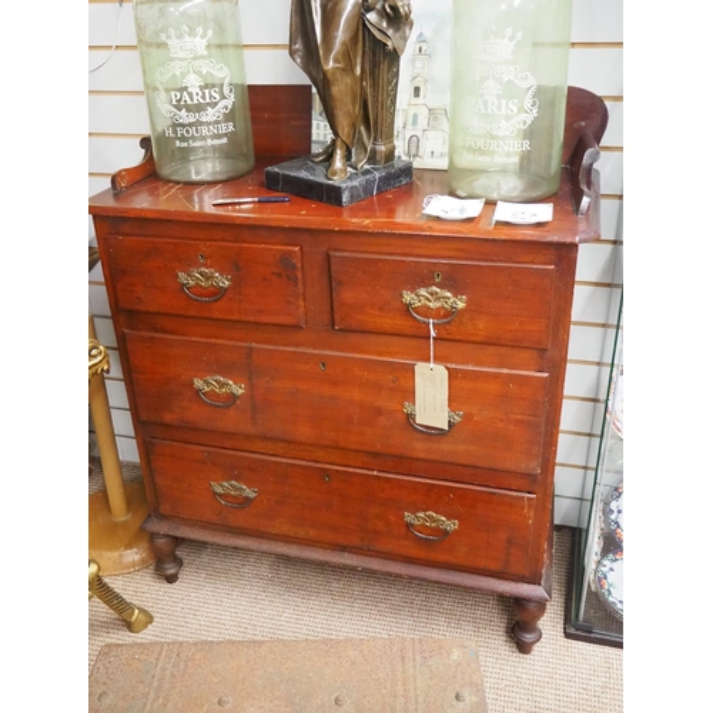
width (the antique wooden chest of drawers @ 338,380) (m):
0.95
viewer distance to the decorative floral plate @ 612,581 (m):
2.45
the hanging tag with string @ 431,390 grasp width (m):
0.06
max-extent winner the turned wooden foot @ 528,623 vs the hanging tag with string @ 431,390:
hanging tag with string
